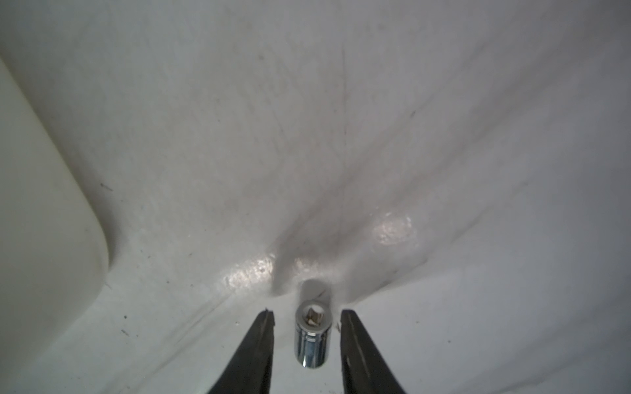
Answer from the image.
Query: I'd like the distance from the camera to the short chrome socket @ (312, 335).
Result: 0.092 meters
Query: How much depth separates the spot at pixel (391, 229) from the spot at pixel (198, 320)?
Result: 0.023 meters
Query: What distance separates the spot at pixel (301, 217) from the camera?
Result: 0.089 meters
Query: is the camera less than 0.2 meters away from the spot at pixel (477, 277)
(Y/N)
Result: Y
